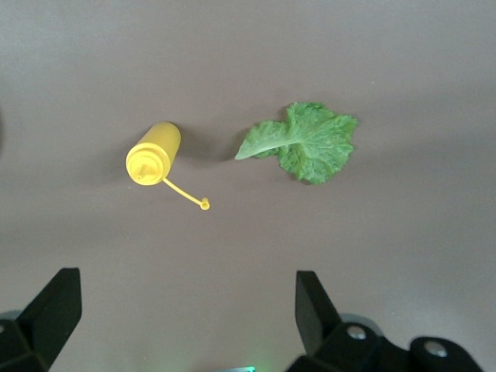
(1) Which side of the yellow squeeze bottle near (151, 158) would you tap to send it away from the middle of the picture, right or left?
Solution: right
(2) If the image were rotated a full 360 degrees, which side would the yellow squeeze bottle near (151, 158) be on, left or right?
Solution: left
